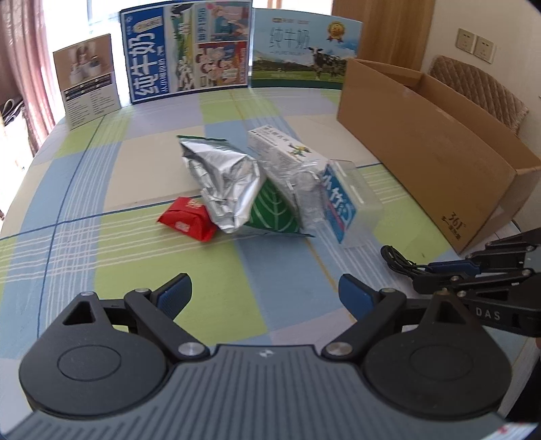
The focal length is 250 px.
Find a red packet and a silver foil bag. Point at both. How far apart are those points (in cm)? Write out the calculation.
Red packet: at (188, 223), depth ~ 24.1 cm
Silver foil bag: at (223, 183), depth ~ 26.1 cm
Gap in the image plane ~ 5.3 cm
Depth gap = 26.1 - 24.1 = 2.0 cm
Straight-line distance = sqrt(gap in the image plane**2 + depth gap**2) = sqrt(5.3**2 + 2.0**2) = 5.7 cm
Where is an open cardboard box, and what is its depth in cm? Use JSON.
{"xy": [423, 146], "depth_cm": 26.7}
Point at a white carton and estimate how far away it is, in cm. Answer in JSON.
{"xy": [284, 152], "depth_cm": 31.2}
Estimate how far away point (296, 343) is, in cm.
17.7
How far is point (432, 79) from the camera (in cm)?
38.6
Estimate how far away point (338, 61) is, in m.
0.532
